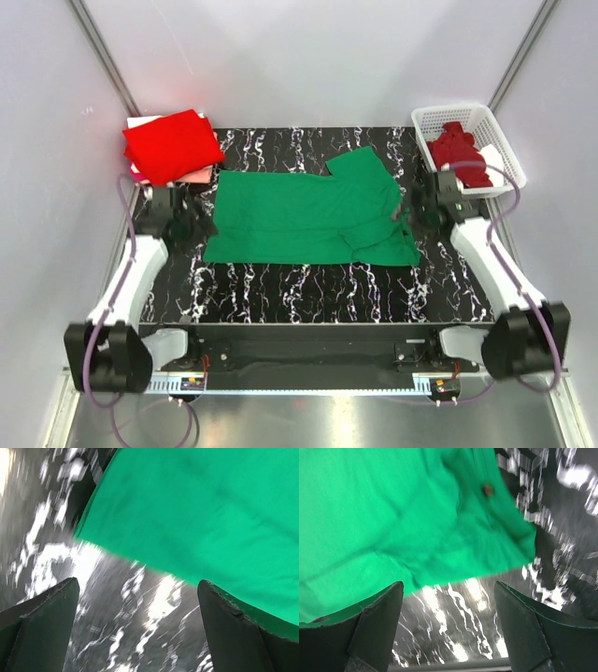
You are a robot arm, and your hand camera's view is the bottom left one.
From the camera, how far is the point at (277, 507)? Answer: Roughly 30.0cm from the viewpoint.
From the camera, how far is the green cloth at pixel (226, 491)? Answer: Roughly 27.1cm from the viewpoint.
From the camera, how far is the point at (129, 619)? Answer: Roughly 29.4cm from the viewpoint.
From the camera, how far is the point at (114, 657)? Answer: Roughly 30.7cm from the viewpoint.
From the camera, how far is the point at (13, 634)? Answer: Roughly 7.4cm from the viewpoint.
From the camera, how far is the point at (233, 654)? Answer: Roughly 9.5cm from the viewpoint.
